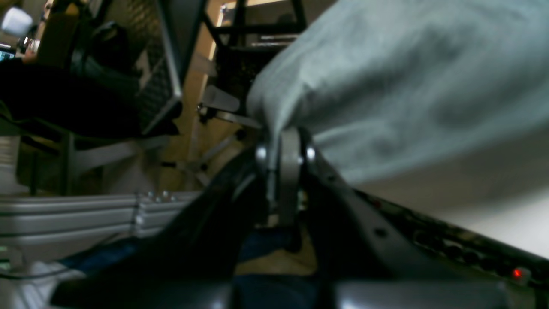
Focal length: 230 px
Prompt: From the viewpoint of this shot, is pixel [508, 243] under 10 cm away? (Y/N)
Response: N

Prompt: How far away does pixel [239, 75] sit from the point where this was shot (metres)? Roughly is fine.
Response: 1.00 m

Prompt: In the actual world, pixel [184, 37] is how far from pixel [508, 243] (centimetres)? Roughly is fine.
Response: 45 cm

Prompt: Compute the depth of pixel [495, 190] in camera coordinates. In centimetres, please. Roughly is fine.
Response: 20 cm

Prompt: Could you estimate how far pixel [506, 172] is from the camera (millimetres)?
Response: 195 mm

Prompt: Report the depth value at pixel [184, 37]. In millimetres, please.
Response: 355 mm

